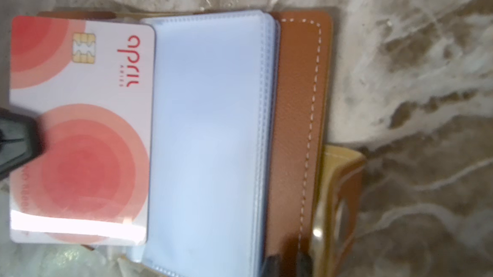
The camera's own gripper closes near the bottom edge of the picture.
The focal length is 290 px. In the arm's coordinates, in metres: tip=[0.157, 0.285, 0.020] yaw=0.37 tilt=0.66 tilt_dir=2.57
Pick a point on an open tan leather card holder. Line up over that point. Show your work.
Open tan leather card holder: pixel (301, 128)
Where the gripper would land: (287, 268)
Error right in the picture ≈ 0.006 m
Error up in the picture ≈ 0.044 m
Picture right, in the arm's axes = (cos(yaw), sin(yaw)) = (cos(0.37), sin(0.37)) = (0.932, 0.362)
Picture up, in the arm's axes = (-sin(yaw), cos(yaw)) = (-0.362, 0.932)
Move = error right × picture right + error up × picture up = 0.006 × (0.932, 0.362) + 0.044 × (-0.362, 0.932) = (-0.010, 0.043) m
Target = tip + move = (0.157, 0.285) + (-0.010, 0.043) = (0.147, 0.328) m
Distance to move = √((-0.010)² + 0.043²) = 0.044 m
Lined up already (within 0.02 m)? 0.044 ≥ 0.02, so no
